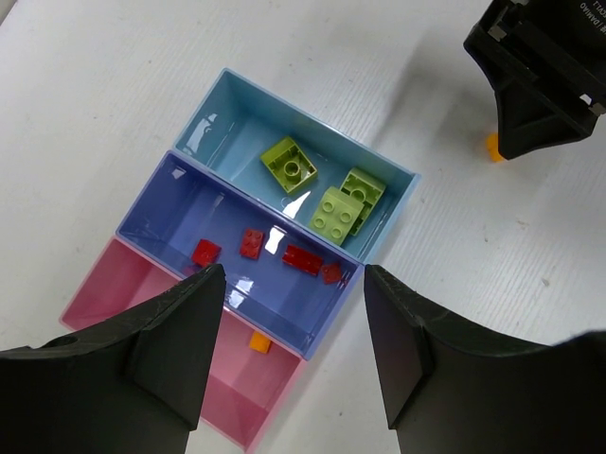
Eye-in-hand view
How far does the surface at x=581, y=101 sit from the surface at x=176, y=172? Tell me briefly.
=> Around 284 millimetres, point to point.
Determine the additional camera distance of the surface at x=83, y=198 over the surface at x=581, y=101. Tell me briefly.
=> That's about 116 millimetres.
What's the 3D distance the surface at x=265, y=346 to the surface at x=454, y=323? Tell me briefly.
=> They're about 245 millimetres apart.
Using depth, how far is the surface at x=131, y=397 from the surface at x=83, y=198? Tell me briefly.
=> It's about 330 millimetres.
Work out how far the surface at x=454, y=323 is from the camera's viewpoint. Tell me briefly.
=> Maybe 85 millimetres.
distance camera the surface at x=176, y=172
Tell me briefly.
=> The camera is 292 millimetres from the surface at x=176, y=172.
